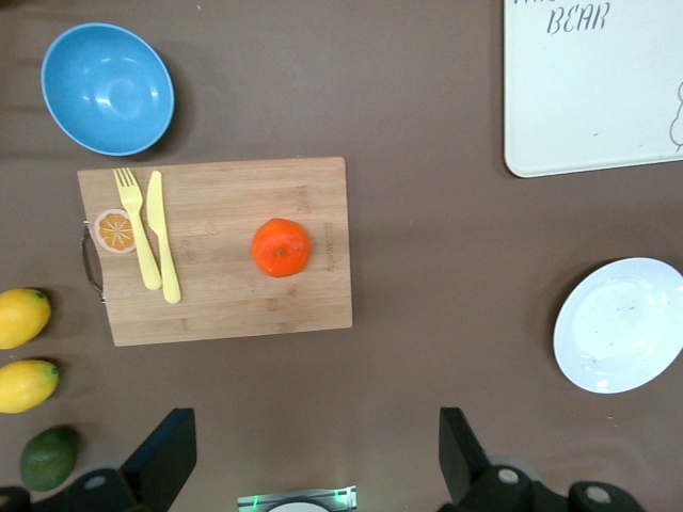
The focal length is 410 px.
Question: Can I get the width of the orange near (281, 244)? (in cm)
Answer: roughly 7 cm

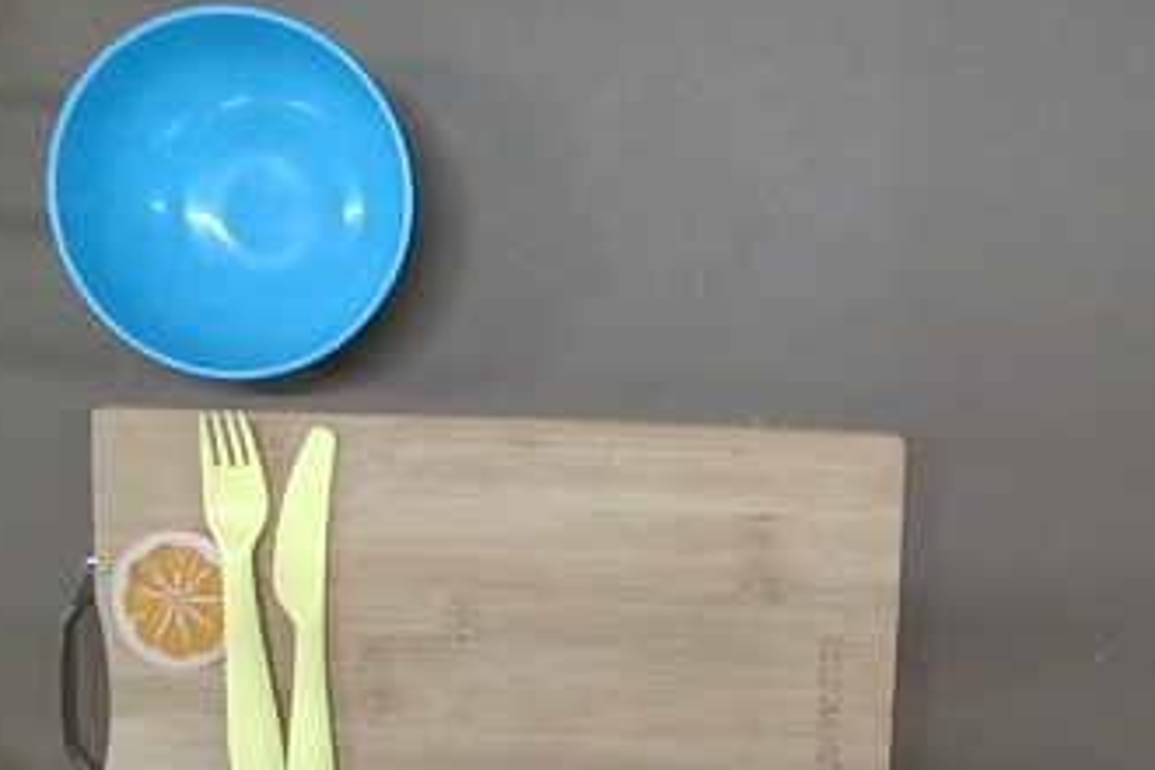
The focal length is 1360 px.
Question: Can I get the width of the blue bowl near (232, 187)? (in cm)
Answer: roughly 13 cm

